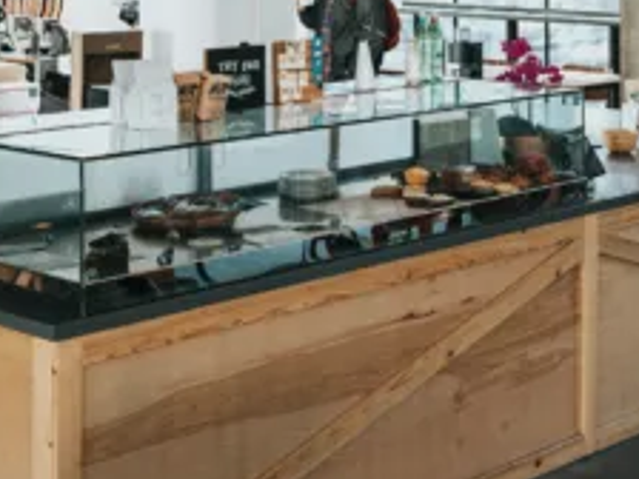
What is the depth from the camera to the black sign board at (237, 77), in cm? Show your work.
Edges: (241, 43), (240, 113)
Real size across the line of sight ~ 23.9 cm
Apparent size = sqrt((241 - 240)**2 + (113 - 43)**2) = 70 px
Focal length ~ 1610 px
Depth = focal length * real size / apparent size = 1610 * 23.9 / 70 = 549.7 cm
